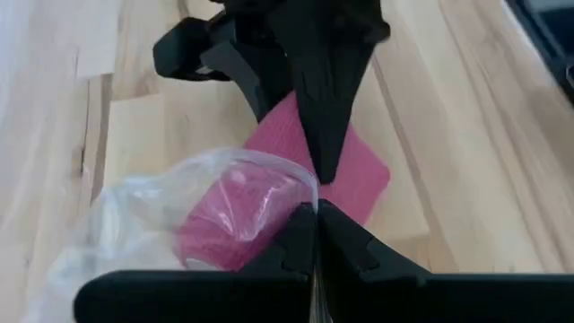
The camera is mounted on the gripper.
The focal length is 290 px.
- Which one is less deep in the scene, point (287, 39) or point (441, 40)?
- Point (287, 39)
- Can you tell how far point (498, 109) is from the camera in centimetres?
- 22.5 centimeters
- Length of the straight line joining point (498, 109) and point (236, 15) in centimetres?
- 20.8 centimeters
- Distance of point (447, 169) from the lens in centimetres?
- 20.9 centimeters
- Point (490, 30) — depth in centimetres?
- 25.6 centimeters
